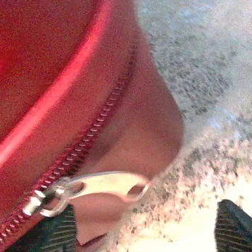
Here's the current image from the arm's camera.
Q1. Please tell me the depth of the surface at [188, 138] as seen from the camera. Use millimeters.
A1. 198 millimeters

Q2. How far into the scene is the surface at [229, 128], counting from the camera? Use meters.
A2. 0.188 meters

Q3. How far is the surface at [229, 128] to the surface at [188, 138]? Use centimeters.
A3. 3.0 centimeters

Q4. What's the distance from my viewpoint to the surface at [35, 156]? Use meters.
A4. 0.078 meters

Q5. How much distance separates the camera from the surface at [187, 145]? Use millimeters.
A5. 197 millimeters

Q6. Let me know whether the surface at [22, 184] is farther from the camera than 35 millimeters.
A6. Yes

